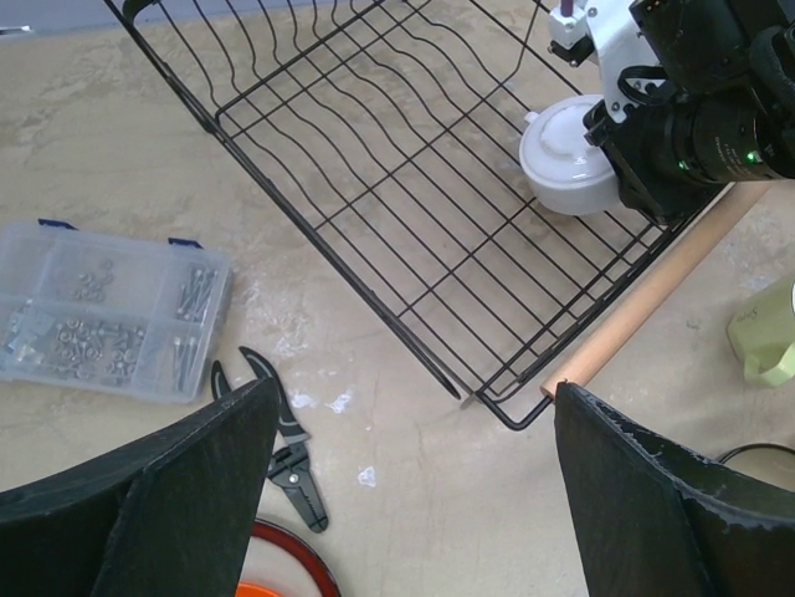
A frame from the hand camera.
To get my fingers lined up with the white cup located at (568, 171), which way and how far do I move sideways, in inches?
4.4 inches to the right
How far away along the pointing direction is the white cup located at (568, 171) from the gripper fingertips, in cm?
29.5 centimeters
